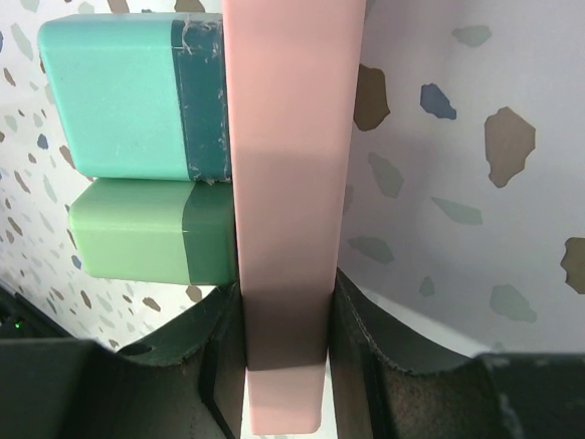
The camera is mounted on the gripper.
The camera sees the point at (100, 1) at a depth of 16 centimeters.
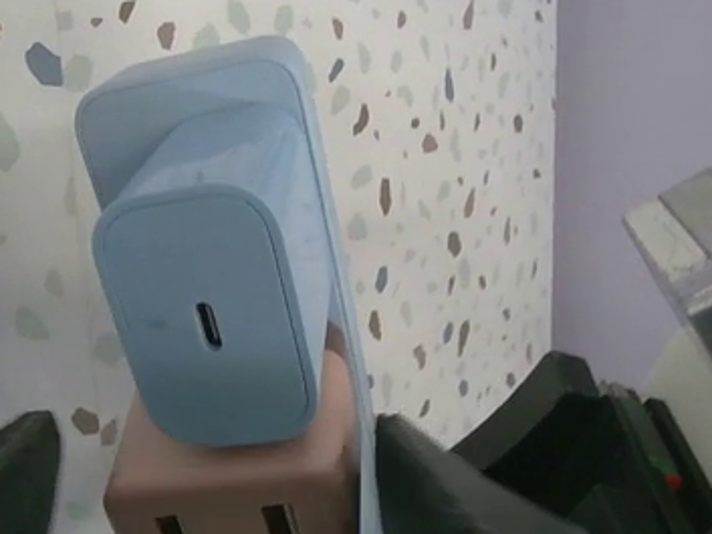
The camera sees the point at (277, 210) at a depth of 11 centimeters.
